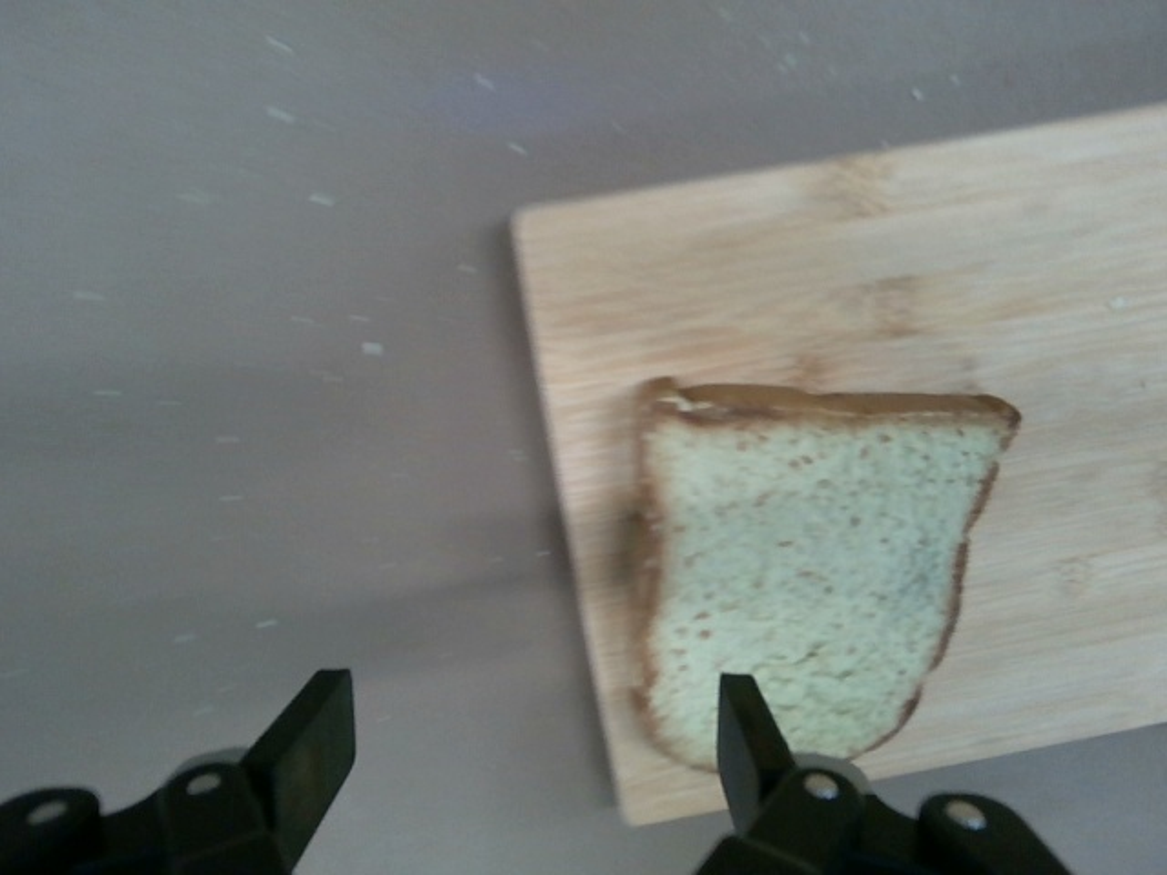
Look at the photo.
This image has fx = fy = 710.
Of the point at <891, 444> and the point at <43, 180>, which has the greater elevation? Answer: The point at <891, 444>
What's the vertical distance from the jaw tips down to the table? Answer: 8 cm
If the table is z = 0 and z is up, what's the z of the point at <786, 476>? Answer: 3 cm
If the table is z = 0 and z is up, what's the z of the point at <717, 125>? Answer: 0 cm
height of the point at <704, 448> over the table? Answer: 3 cm
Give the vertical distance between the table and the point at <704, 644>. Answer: 3 cm
